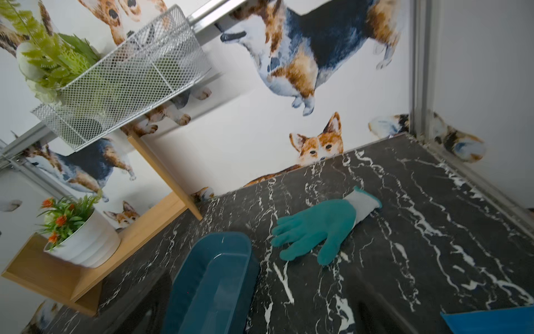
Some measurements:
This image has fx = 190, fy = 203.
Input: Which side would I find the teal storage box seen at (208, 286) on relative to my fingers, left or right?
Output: Left for the teal storage box seen at (208, 286).
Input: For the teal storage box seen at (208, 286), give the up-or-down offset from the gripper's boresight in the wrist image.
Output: 315 mm down in the wrist view.
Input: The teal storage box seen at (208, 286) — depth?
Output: Approximately 414 mm.
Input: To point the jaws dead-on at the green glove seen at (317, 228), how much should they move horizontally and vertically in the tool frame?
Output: Shift 116 mm to the right and 183 mm down.
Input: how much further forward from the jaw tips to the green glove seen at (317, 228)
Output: 228 mm or so.
